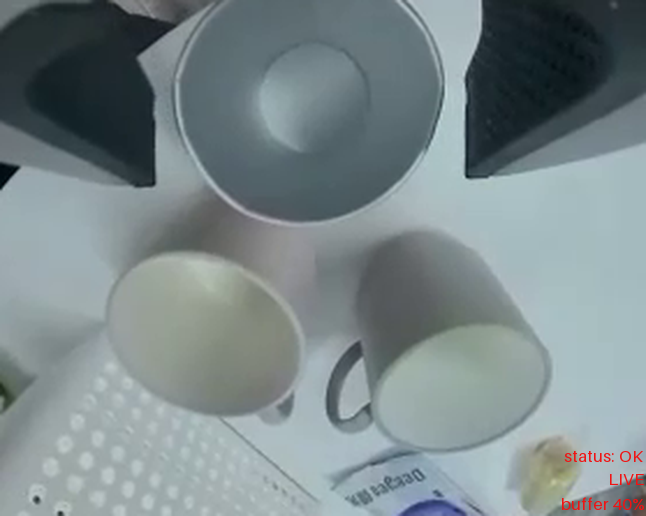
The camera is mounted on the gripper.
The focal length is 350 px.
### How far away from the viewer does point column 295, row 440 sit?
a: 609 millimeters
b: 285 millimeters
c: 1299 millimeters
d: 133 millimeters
b

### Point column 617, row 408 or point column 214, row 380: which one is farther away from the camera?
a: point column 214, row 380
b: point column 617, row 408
b

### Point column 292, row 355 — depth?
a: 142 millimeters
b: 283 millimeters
a

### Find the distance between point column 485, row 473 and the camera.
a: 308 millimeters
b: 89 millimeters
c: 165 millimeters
a

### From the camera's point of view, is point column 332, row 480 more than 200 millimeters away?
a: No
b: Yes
b

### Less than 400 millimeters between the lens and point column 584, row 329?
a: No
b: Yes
b

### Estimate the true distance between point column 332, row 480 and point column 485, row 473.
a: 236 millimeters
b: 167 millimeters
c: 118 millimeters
b

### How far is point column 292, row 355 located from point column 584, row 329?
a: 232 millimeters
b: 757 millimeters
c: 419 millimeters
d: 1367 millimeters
a

